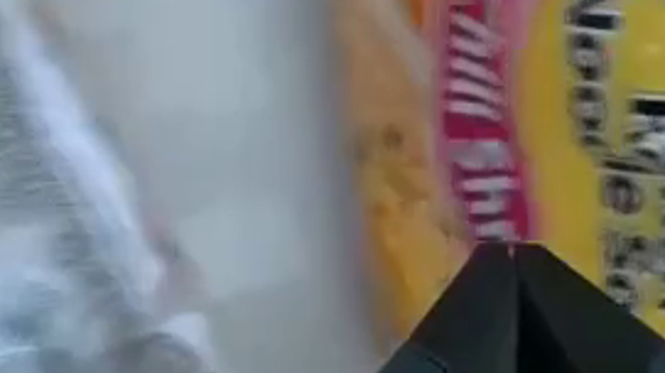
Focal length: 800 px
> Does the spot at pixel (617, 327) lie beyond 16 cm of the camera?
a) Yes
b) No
b)
